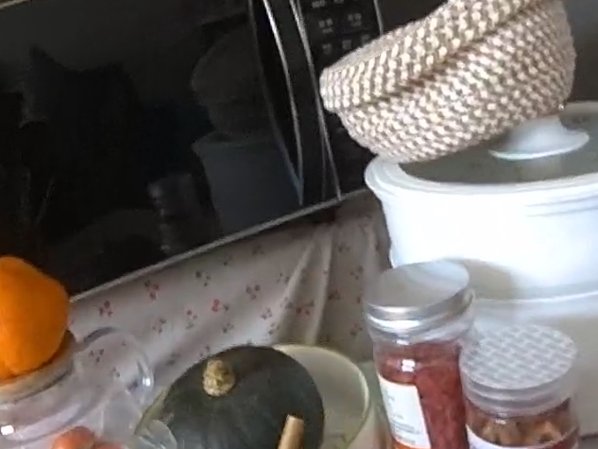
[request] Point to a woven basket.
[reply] (452, 76)
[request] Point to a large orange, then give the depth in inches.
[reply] (10, 319), 14.5 in
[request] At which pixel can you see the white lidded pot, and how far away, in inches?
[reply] (547, 250), 14.8 in
